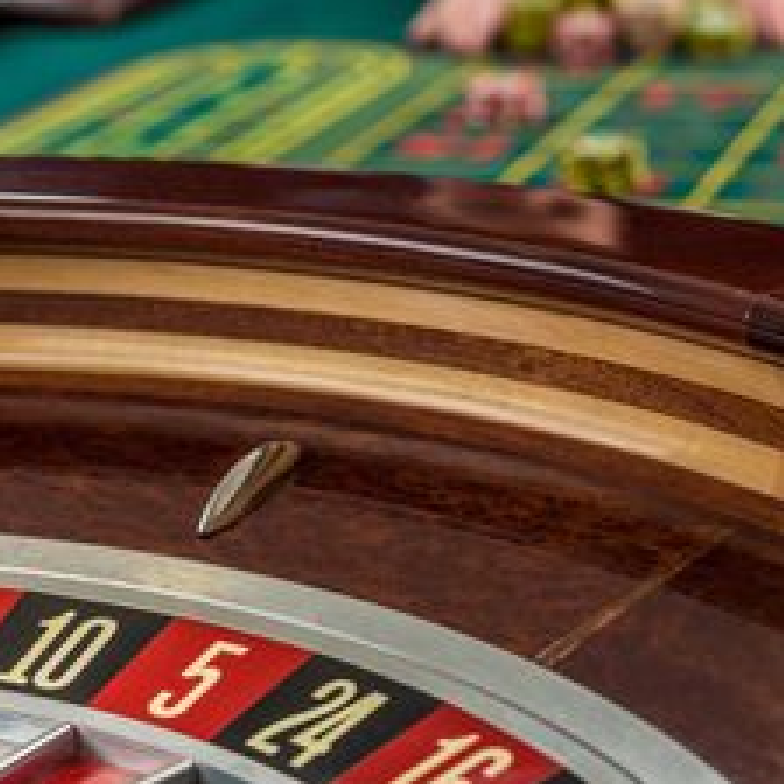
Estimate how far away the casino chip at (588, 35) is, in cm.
288.1
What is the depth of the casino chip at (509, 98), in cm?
258.0
